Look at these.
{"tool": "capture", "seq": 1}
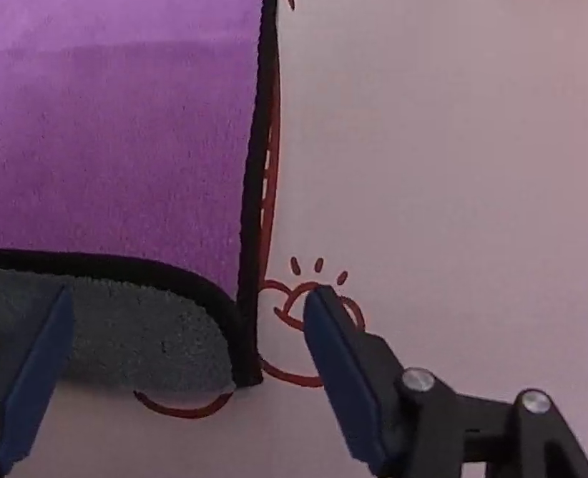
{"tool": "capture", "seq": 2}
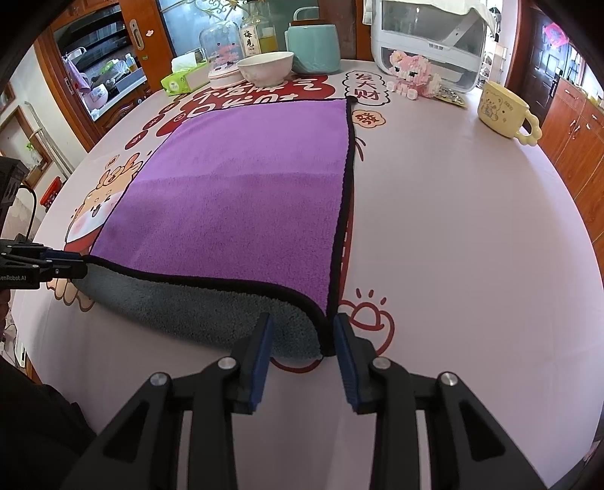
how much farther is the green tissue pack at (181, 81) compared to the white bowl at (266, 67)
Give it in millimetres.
88 mm, approximately.
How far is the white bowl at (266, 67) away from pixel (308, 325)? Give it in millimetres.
They're about 425 mm apart.
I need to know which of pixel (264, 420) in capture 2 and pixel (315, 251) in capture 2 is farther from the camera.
pixel (315, 251) in capture 2
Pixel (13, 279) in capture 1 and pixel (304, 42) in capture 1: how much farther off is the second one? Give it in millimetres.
Something like 74 mm.
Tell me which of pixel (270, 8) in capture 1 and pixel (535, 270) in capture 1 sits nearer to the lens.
Pixel (535, 270) in capture 1 is closer.
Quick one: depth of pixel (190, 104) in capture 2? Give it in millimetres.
Close to 374 mm.
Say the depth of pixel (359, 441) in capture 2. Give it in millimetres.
106 mm or so.
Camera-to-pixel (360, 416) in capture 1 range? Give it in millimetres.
About 83 mm from the camera.
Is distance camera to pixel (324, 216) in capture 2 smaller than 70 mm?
No.
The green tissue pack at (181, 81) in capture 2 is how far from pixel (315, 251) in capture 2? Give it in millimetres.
Around 590 mm, point to point.
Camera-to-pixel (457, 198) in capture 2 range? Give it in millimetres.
Roughly 185 mm from the viewpoint.
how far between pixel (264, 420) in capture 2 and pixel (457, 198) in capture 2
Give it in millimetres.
Just about 249 mm.
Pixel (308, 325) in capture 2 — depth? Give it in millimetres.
Its depth is about 124 mm.
